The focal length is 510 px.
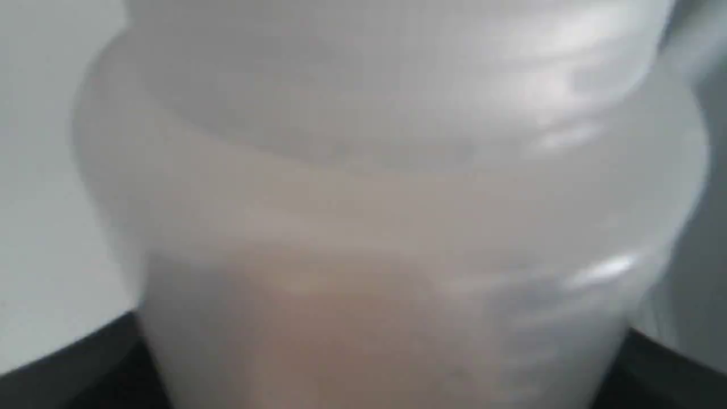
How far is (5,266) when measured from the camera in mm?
186

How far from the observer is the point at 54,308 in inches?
7.68

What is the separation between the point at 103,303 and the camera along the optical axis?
0.675 ft

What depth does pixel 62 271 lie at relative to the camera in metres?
0.196

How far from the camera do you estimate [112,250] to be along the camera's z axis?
206mm

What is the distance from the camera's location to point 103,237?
8.05 inches

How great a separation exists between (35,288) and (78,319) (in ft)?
0.066

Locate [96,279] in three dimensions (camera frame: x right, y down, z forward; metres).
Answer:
(-0.107, 0.035, 0.204)

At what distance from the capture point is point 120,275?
20.7 centimetres

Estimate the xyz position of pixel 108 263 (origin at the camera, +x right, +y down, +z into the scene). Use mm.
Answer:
(-103, 29, 206)

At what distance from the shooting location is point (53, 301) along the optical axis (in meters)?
0.194
